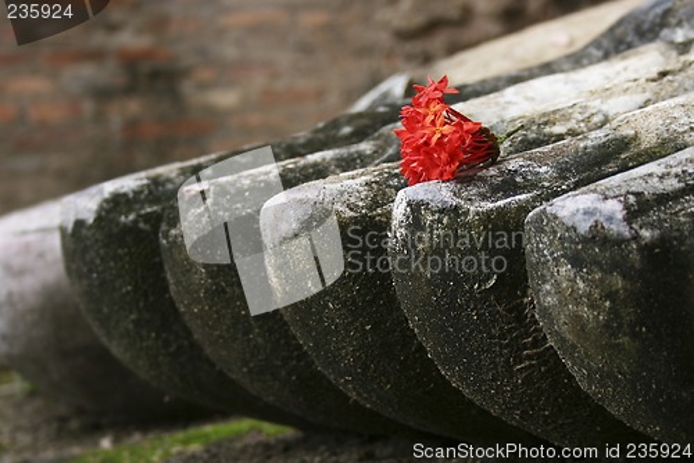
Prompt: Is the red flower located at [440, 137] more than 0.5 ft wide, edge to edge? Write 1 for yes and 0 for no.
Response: 0

